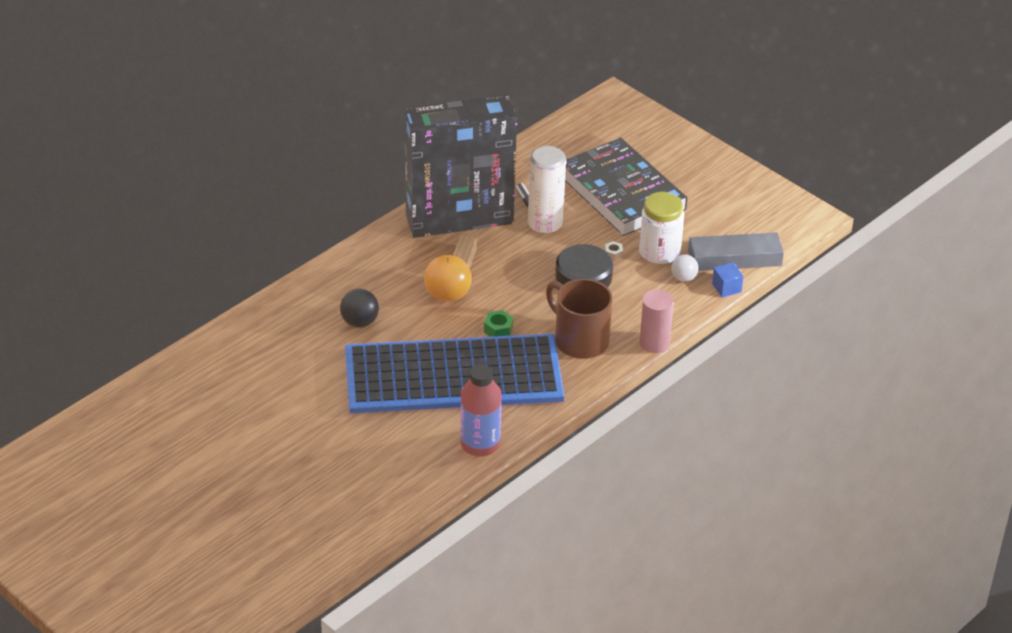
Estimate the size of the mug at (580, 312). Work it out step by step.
True size ≈ 11.3 cm
Opposite edges: (577, 280), (585, 357)
Size in the image = √((585 − 577)² + (357 − 280)²) = 77 px
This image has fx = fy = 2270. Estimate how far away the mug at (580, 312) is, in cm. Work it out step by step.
Depth = focal length × true size / size in the image = 2270 × 11.3 / 77 = 333.1 cm
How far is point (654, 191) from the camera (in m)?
3.50
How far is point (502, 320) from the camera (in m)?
3.30
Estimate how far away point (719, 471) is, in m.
2.71
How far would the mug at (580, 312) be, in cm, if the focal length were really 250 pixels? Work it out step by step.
Depth = focal length × true size / size in the image = 250 × 11.3 / 77 = 36.7 cm
